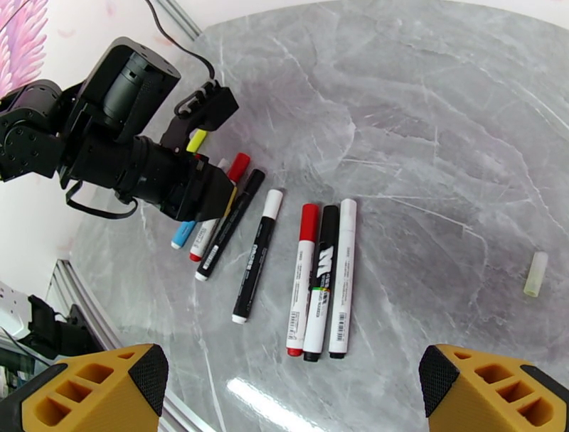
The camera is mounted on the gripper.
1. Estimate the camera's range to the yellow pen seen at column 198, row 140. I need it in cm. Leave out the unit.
43.7
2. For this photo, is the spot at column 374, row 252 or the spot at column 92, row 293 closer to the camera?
spot at column 374, row 252
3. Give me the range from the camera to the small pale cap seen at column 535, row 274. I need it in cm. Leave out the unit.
18.3
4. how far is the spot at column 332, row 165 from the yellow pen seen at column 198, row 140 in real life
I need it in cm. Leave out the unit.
23.0
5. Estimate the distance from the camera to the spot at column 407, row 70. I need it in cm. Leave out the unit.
32.7
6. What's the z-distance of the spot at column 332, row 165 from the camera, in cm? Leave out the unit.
32.1
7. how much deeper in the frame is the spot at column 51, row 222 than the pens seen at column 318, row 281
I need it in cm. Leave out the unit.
28.4
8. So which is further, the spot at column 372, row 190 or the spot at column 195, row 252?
spot at column 195, row 252
